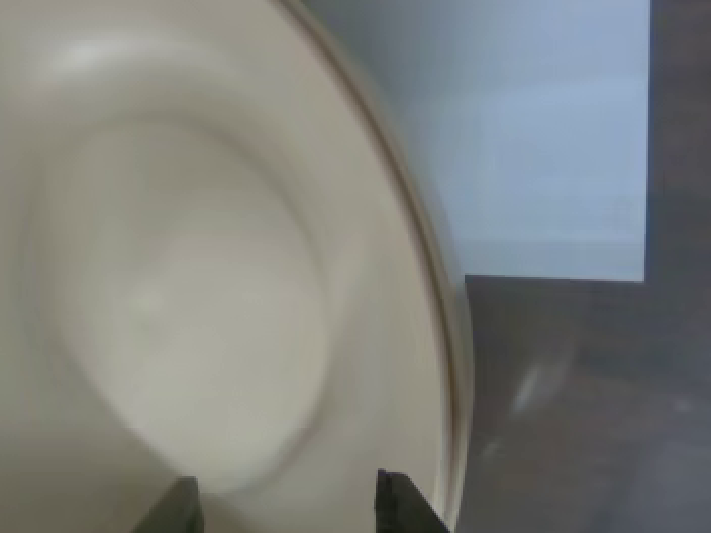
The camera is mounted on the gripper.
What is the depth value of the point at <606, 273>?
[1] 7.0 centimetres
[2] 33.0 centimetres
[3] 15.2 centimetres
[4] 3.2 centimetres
[3]
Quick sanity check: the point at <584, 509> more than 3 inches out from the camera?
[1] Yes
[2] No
[1]
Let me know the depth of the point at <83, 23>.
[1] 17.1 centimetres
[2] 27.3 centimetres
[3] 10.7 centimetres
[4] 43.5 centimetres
[1]
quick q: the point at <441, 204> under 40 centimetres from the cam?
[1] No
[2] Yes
[2]
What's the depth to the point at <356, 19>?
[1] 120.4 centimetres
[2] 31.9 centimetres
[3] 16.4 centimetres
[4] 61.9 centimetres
[3]
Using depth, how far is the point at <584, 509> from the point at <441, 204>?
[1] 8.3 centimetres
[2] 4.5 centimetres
[1]
